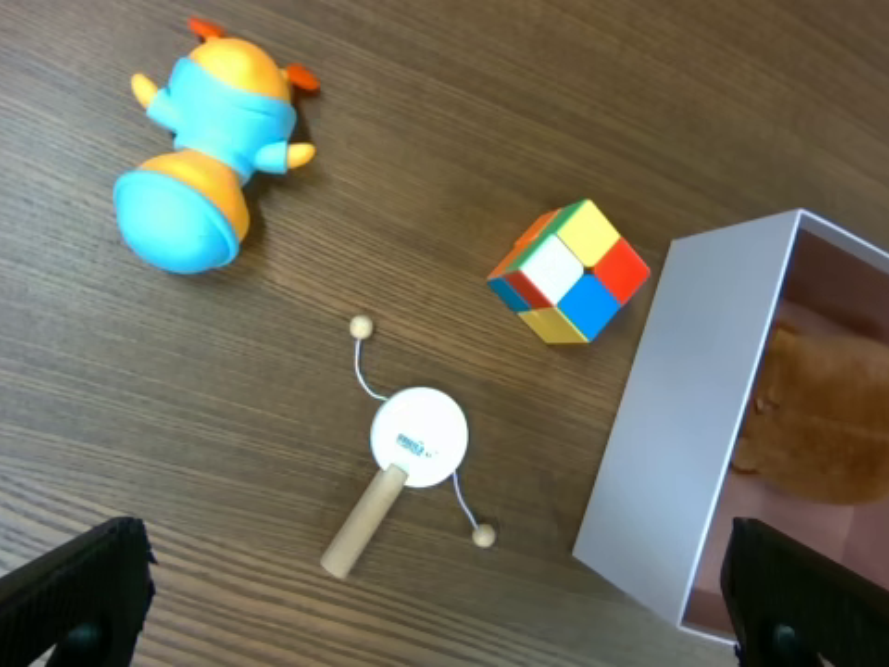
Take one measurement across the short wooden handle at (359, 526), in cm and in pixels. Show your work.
Physical span ≈ 5.8 cm
Opposite edges: (330, 573), (398, 467)
Span in pixels = √((398 - 330)² + (573 - 467)²) = 126 px
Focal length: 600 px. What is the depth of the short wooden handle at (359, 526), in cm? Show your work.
Distance = focal length · physical span / span in pixels = 600 · 5.8 / 126 = 27.6 cm
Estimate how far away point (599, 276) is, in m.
0.284
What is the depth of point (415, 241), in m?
0.314
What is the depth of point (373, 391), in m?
0.307
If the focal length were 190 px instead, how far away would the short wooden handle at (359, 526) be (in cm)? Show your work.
Distance = focal length · physical span / span in pixels = 190 · 5.8 / 126 = 8.7 cm
